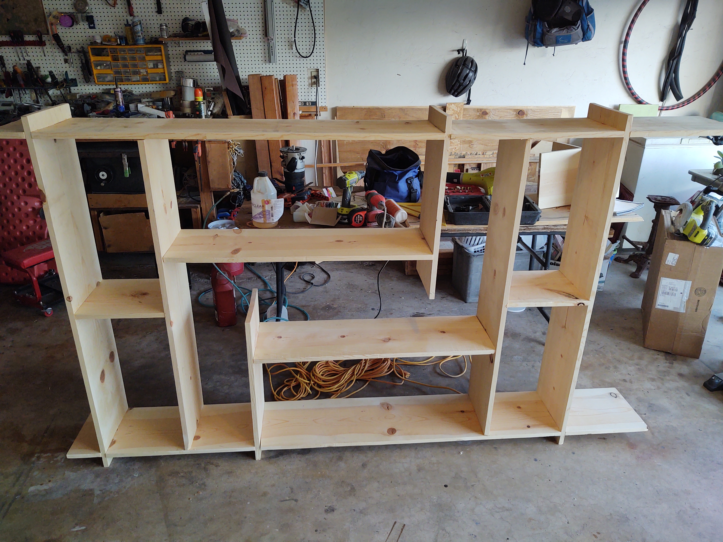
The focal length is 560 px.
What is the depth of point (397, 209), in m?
2.717
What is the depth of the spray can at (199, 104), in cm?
403.0
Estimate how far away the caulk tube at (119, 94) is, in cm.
380.0
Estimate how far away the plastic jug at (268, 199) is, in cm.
265.3
